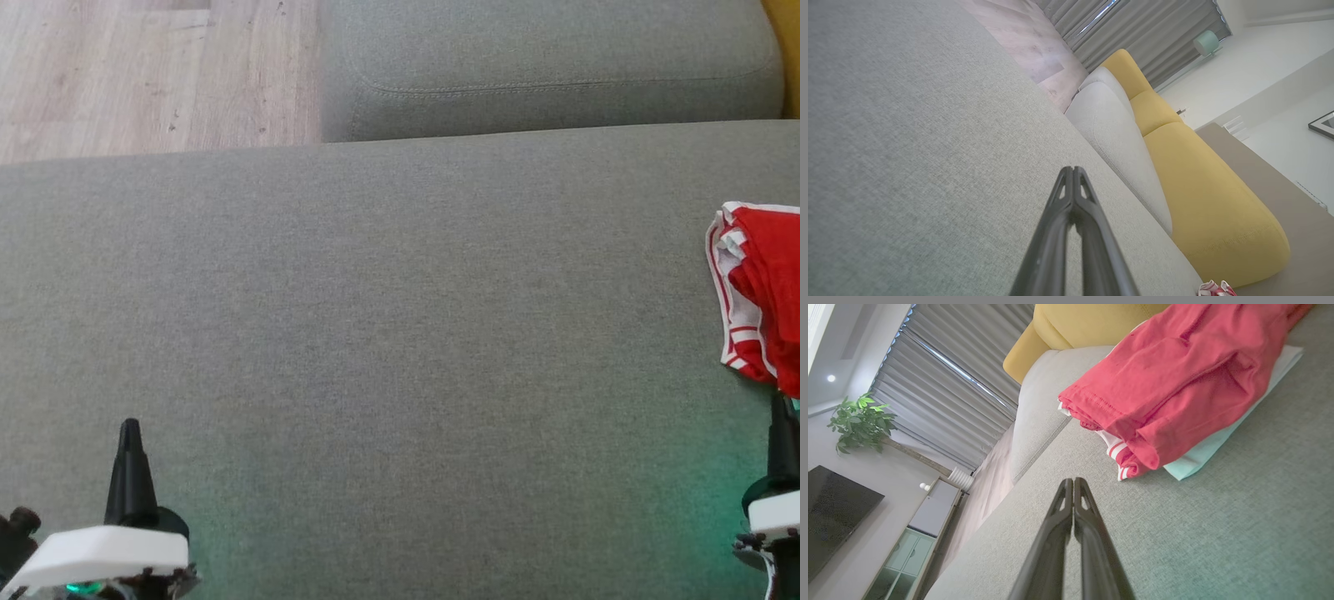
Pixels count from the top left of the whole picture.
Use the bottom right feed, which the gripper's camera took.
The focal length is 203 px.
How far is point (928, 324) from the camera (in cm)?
281.5
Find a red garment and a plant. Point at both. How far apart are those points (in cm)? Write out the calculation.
Red garment: at (1178, 382), depth ≈ 13.1 cm
Plant: at (861, 423), depth ≈ 252.7 cm
Difference in the image plane ≈ 285.7 cm
Depth difference = 252.7 - 13.1 = 239.6 cm
Straight-line distance = √(difference in the image plane² + depth difference²) = √(285.7² + 239.6²) = 372.9 cm
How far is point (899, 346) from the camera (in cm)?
287.6
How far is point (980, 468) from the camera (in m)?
3.680
